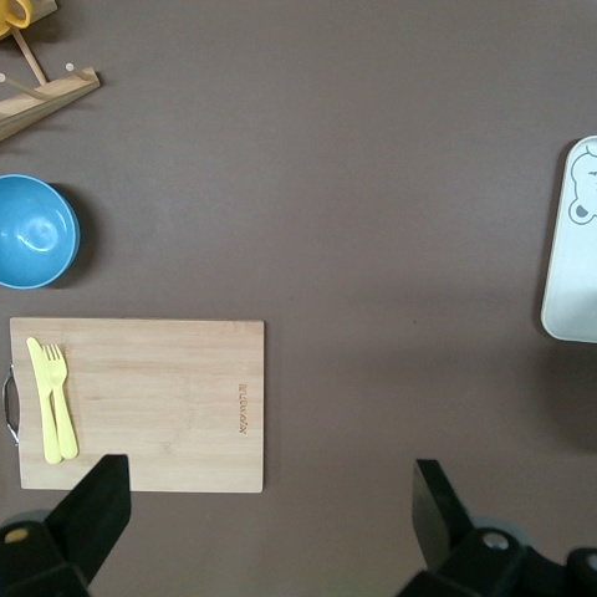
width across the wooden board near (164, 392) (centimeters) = 32
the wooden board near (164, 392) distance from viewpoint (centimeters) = 64
